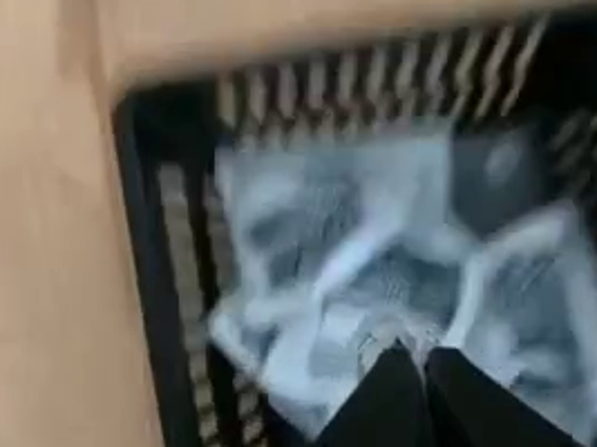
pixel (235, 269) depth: 17.5 cm.
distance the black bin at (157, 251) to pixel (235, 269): 2.4 cm.
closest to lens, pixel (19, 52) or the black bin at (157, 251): The black bin at (157, 251).
